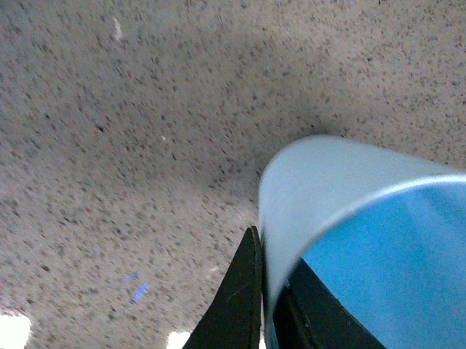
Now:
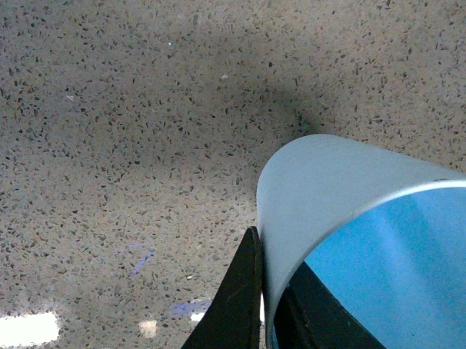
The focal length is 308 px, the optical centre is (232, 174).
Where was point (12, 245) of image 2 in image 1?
hidden
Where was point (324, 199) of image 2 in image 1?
moved
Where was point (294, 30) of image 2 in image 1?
out of view
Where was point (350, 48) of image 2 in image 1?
out of view
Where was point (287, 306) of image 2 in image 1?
on the gripper
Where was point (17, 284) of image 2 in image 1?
out of view
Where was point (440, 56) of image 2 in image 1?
out of view
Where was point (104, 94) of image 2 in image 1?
hidden
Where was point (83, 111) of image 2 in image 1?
hidden
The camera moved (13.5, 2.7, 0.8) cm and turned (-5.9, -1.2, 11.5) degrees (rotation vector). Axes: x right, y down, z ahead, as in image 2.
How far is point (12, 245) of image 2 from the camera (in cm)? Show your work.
Match in image 1: hidden, so can't triangulate
Depth by eye ≈ 16.0 cm
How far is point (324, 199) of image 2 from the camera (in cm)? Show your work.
Match in image 1: it moved, so can't triangulate
Depth by eye ≈ 7.7 cm
